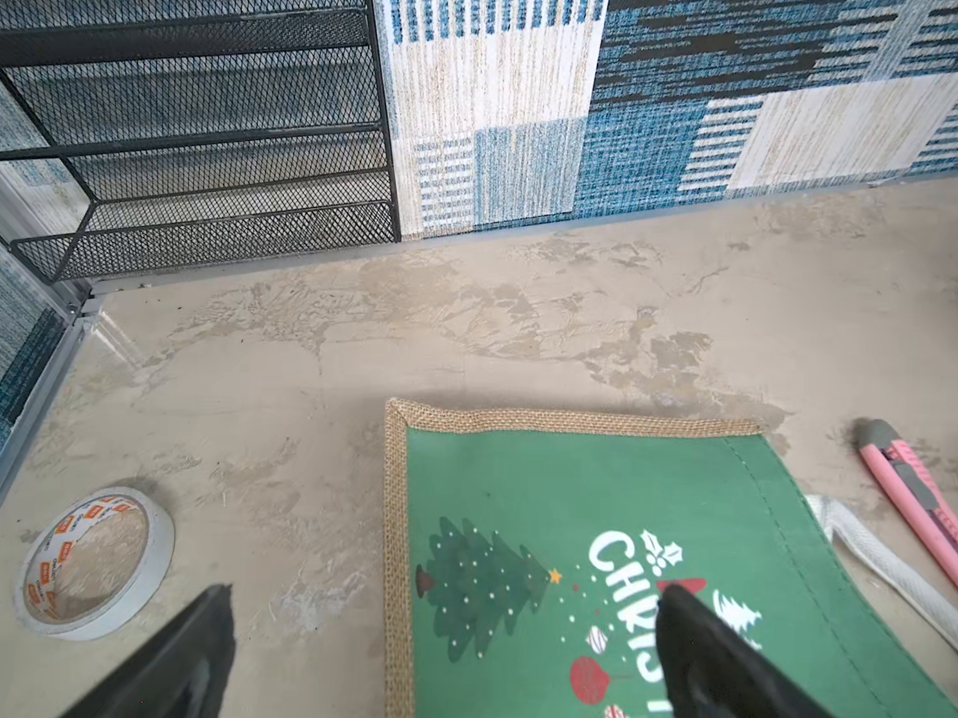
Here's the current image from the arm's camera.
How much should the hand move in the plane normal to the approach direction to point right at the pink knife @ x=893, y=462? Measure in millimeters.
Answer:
Move the gripper 329 mm right and 118 mm down.
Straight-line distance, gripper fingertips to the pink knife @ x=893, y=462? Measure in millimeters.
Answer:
The pink knife @ x=893, y=462 is 396 mm away.
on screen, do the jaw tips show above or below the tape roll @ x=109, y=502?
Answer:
The jaw tips appear below the tape roll @ x=109, y=502 in the photo.
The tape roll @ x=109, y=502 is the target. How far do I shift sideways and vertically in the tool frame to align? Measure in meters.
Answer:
The alignment correction needed for the tape roll @ x=109, y=502 in the tool frame is 0.258 m left and 0.153 m down.
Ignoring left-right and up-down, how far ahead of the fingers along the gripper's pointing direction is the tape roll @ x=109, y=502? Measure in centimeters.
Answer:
Approx. 18.6 cm.
